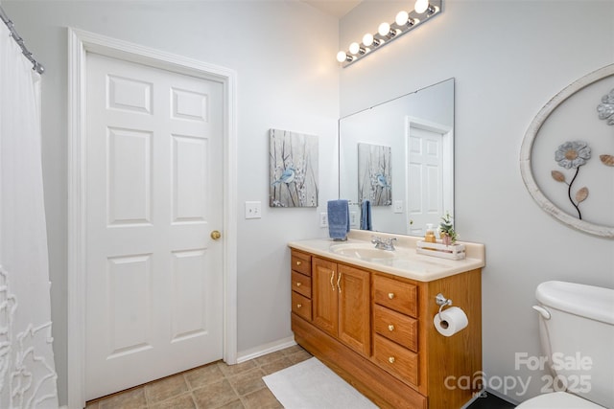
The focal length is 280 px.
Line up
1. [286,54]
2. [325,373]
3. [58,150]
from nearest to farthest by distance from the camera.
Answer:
[58,150] < [325,373] < [286,54]

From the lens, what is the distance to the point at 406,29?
1.93 m

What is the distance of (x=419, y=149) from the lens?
1.88 m

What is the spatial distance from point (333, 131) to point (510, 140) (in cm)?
134

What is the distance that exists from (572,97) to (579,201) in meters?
0.46

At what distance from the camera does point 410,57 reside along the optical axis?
1925 millimetres

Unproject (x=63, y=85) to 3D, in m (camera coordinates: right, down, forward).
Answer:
(-1.25, -0.61, 1.47)

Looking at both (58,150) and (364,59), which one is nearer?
(58,150)

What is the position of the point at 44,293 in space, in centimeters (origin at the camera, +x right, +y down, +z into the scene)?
(-103, 35, 112)

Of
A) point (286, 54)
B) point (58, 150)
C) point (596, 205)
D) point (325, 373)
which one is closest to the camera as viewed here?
point (596, 205)

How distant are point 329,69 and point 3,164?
2193 mm

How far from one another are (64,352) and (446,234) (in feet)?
7.02

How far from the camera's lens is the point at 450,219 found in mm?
1692

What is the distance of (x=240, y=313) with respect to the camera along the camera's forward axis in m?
1.99

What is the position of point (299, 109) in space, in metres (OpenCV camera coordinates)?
(-0.06, -0.76, 2.27)

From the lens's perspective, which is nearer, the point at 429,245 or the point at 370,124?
the point at 429,245

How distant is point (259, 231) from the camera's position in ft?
6.76

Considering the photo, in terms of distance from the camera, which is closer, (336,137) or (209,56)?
(209,56)

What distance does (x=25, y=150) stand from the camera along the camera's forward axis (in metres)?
1.03

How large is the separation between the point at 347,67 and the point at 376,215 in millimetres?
1295

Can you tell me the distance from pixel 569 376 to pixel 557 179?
31.7 inches

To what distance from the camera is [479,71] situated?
1.57 m

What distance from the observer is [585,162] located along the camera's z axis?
1.22m
